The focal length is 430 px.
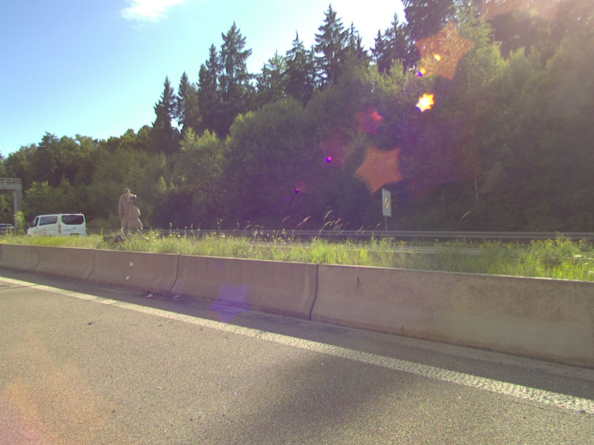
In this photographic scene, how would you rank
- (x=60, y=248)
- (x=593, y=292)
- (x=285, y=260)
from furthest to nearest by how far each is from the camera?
1. (x=60, y=248)
2. (x=285, y=260)
3. (x=593, y=292)

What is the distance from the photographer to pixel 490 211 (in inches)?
1020

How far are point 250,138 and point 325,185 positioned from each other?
25.6 feet

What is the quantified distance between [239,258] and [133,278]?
330cm

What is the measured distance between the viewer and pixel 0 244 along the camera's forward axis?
1563cm

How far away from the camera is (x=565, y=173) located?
83.5ft

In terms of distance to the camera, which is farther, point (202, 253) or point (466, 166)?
point (466, 166)

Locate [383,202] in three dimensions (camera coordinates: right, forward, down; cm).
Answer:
(575, 2932, -132)

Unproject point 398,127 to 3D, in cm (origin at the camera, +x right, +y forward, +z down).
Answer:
(618, 2676, -566)

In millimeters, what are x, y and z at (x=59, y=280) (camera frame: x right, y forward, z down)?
(-6757, 11530, 1601)

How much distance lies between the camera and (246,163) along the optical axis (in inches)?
1344

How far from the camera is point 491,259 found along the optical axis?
5.74 metres

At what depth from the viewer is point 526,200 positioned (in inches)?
983

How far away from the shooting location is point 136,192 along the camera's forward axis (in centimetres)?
1209

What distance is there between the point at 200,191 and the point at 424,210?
20.2 meters

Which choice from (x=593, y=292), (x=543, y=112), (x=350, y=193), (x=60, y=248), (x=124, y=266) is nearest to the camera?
(x=593, y=292)

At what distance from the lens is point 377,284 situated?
20.1ft

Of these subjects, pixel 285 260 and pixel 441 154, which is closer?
pixel 285 260

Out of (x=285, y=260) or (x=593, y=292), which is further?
(x=285, y=260)

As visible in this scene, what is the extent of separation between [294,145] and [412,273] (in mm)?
26659

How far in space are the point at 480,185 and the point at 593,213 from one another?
6390 millimetres

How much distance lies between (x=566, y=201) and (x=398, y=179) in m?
9.88

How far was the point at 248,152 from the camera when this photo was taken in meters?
34.2
